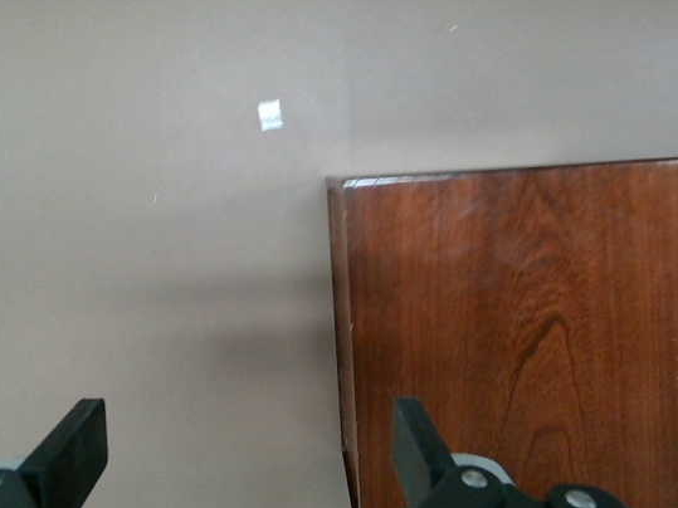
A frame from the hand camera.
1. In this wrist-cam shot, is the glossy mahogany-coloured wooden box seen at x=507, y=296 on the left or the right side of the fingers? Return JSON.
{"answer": "right"}
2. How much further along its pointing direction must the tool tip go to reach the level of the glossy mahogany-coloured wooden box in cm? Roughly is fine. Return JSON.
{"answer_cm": 20}
